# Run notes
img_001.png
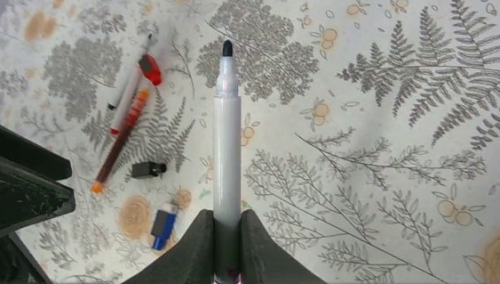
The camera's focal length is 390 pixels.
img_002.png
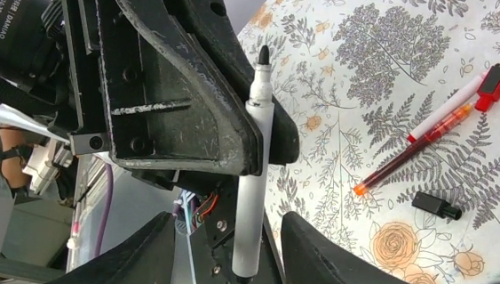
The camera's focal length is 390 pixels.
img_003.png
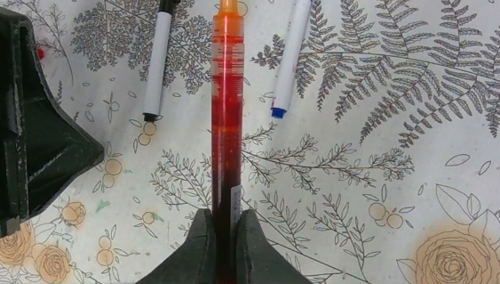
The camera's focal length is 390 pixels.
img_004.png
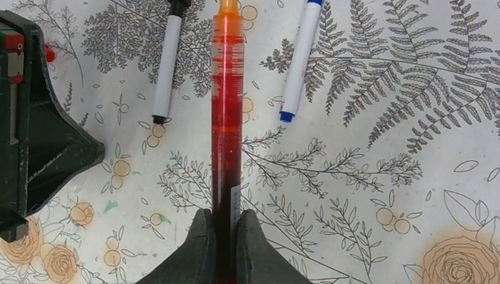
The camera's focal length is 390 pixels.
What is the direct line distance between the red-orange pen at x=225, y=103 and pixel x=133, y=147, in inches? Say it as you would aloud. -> Six inches.
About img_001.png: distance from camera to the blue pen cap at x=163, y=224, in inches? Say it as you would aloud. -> Twelve inches.
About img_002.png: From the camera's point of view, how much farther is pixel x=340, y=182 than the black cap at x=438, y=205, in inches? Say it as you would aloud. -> Four inches.
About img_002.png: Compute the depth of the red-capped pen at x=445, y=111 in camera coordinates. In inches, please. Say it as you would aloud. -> Thirteen inches.
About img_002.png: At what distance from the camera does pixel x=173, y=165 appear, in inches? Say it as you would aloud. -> Six inches.
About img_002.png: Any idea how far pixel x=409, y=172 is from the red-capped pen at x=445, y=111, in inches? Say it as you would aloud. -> Two inches.
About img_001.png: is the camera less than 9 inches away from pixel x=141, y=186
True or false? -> False.
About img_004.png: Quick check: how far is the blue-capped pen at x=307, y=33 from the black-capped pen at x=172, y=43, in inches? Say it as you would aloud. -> Three inches.
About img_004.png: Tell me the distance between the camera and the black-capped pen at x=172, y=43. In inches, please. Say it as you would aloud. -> Ten inches.
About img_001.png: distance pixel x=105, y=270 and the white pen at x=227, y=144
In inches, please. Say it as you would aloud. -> Eleven inches.
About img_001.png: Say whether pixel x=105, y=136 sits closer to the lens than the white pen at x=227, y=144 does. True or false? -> False.
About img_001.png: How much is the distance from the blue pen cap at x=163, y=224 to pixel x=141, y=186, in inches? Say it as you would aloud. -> Two inches.
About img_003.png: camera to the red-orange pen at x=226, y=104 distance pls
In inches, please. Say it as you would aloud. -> Five inches.
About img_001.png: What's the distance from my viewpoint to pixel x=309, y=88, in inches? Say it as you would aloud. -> Twelve inches.
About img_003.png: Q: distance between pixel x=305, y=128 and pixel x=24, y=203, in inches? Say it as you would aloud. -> Six inches.
